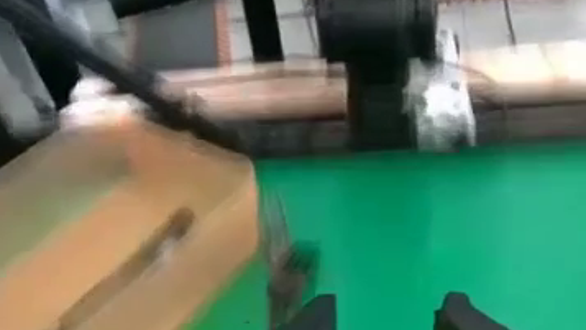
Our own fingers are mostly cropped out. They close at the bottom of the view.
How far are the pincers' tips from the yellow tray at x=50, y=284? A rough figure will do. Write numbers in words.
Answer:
Three hundred seventy-eight millimetres
